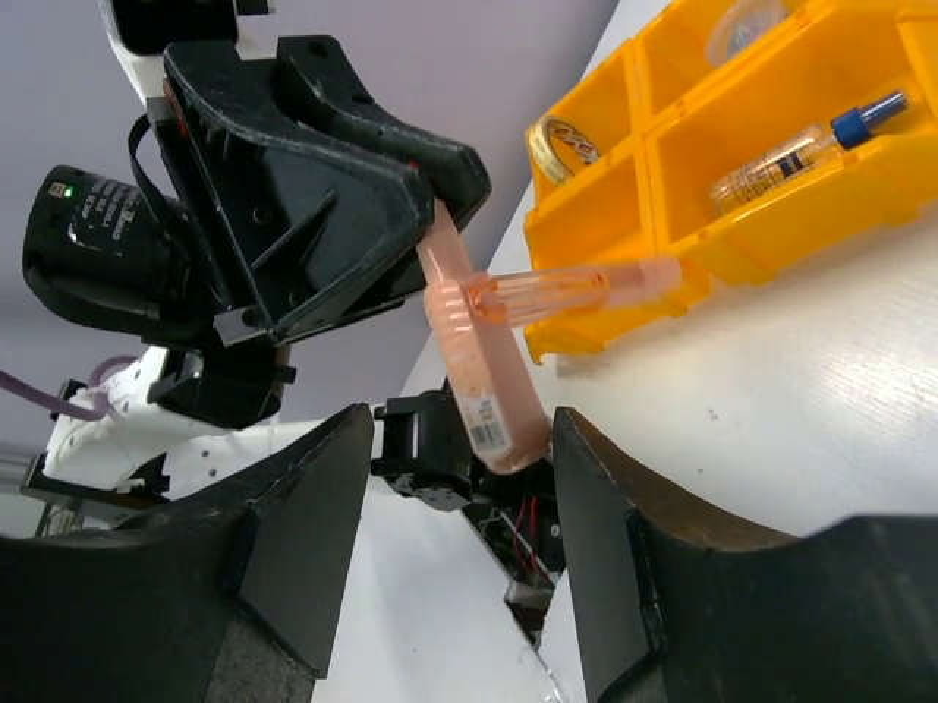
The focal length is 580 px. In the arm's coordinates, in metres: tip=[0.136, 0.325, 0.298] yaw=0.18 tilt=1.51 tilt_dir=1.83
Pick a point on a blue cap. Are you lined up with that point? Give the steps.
Blue cap: at (852, 128)
Where the gripper would land if lowered straight down: (930, 570)
Error right in the image ≈ 0.068 m, ignoring height (the point only appears left of the landing spot because of the viewpoint)
Error up in the image ≈ 0.250 m
Image right, in the arm's axes = (cos(yaw), sin(yaw)) = (cos(0.18), sin(0.18)) = (0.984, 0.179)
Image up, in the arm's axes = (-sin(yaw), cos(yaw)) = (-0.179, 0.984)
Move = error right · image right + error up · image up = 0.068 · (0.984, 0.179) + 0.250 · (-0.179, 0.984) = (0.022, 0.258) m
Target = tip + move = (0.136, 0.325) + (0.022, 0.258) = (0.158, 0.583) m
Length of the move = √(0.022² + 0.258²) = 0.259 m
Lined up (within 0.02 m)? 0.259 ≥ 0.02, so no
